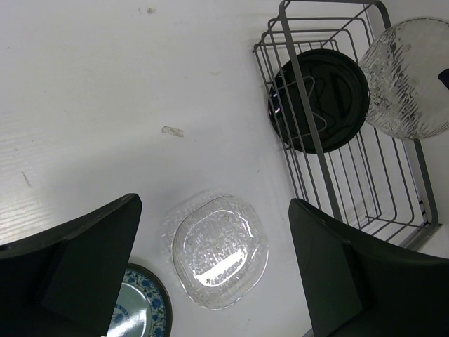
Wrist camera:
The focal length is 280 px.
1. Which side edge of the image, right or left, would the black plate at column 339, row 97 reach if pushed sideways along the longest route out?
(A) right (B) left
(B)
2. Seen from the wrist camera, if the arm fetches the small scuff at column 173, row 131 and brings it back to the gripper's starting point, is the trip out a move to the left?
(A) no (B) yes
(B)
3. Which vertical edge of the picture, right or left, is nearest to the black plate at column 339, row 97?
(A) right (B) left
(A)
